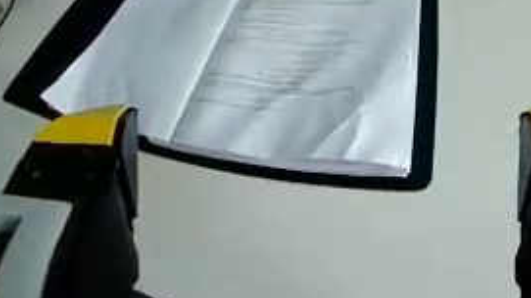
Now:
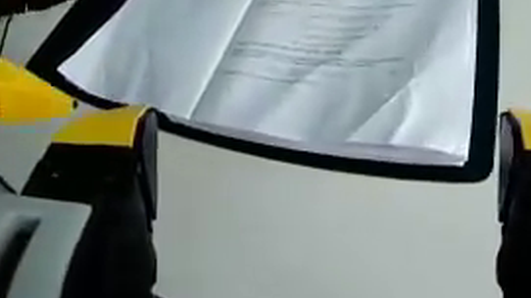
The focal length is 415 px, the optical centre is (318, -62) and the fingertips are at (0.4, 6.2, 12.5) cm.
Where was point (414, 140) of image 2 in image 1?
[364, 156]
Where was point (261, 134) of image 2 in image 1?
[233, 153]
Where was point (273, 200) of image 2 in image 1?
[245, 210]
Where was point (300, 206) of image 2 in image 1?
[269, 214]
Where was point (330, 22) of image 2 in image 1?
[291, 56]
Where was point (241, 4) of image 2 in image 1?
[210, 40]
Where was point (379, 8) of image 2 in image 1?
[334, 44]
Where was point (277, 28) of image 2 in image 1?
[243, 61]
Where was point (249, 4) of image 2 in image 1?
[217, 40]
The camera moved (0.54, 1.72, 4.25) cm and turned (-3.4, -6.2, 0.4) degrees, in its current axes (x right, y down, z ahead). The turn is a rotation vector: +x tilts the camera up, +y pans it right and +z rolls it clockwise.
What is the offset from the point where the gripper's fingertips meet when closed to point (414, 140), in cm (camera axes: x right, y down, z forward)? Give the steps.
Same point in image 1: (364, 156)
Lens distortion: too large to triangulate
Depth by eye ≈ 20.1 cm
Right of the camera ≈ 5.2 cm
Down from the camera ≈ 10.9 cm
Offset = (right, down, depth) - fingertips = (5.2, 10.9, 20.1) - (0.4, 6.2, 12.5) = (4.8, 4.7, 7.6) cm
Between the fingers? no
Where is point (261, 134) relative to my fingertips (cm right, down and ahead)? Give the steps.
Same point in image 1: (233, 153)
Lens distortion: too large to triangulate
Depth by eye ≈ 23.7 cm
Right of the camera ≈ -3.5 cm
Down from the camera ≈ 12.2 cm
Offset = (right, down, depth) - fingertips = (-3.5, 12.2, 23.7) - (0.4, 6.2, 12.5) = (-3.9, 6.0, 11.2) cm
Between the fingers? no
